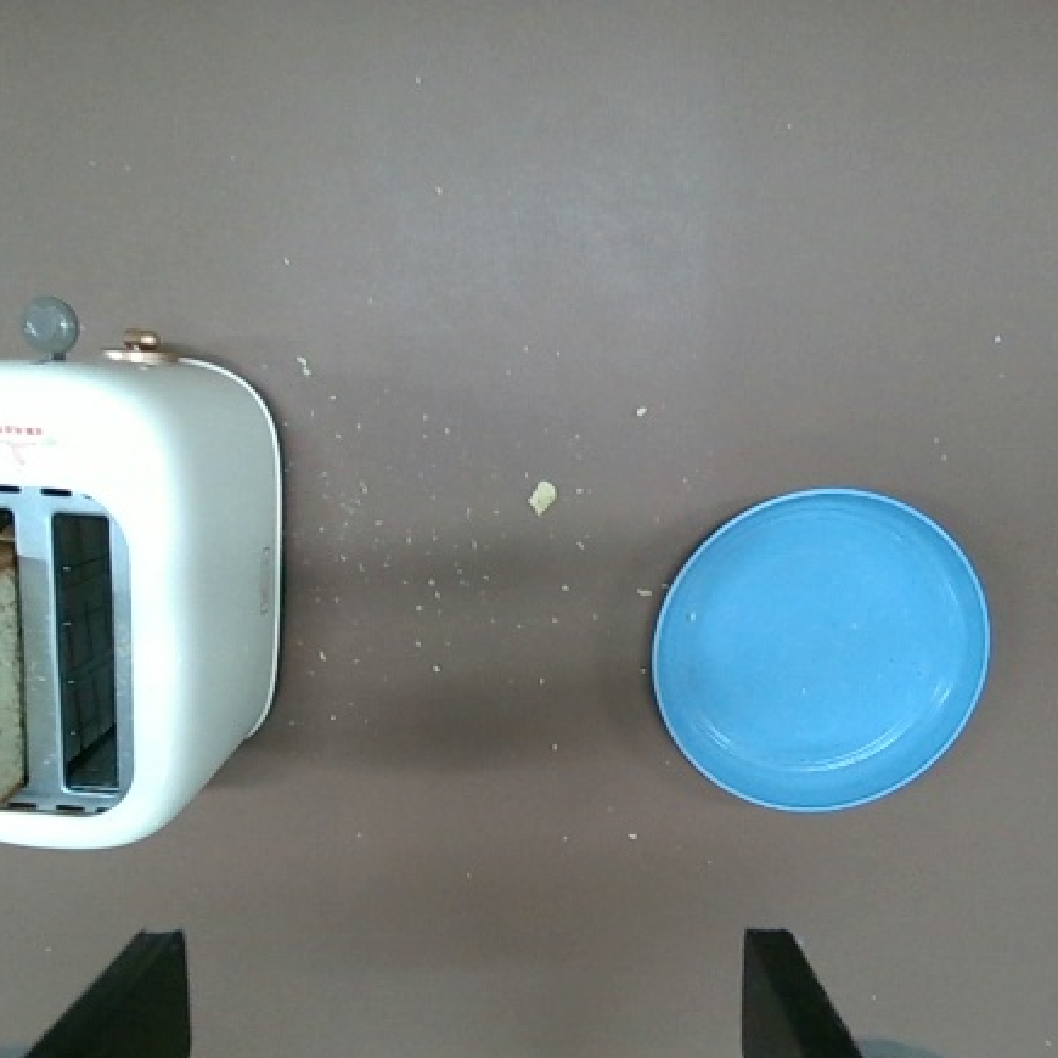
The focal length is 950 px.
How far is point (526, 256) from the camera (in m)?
0.523
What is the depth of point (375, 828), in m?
0.605
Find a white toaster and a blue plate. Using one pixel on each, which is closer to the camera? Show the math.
White toaster: pixel (127, 463), depth ≈ 39.3 cm
Blue plate: pixel (820, 655), depth ≈ 57.0 cm
Comparison: 39.3 < 57.0
Closer to the camera: white toaster
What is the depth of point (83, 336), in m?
0.534
